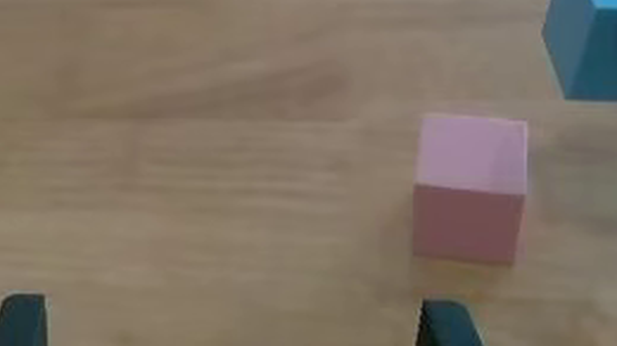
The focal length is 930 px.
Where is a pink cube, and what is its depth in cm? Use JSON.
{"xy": [473, 157], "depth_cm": 26.3}
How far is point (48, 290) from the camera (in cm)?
28.2
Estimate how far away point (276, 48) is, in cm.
36.6
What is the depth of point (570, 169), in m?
0.30
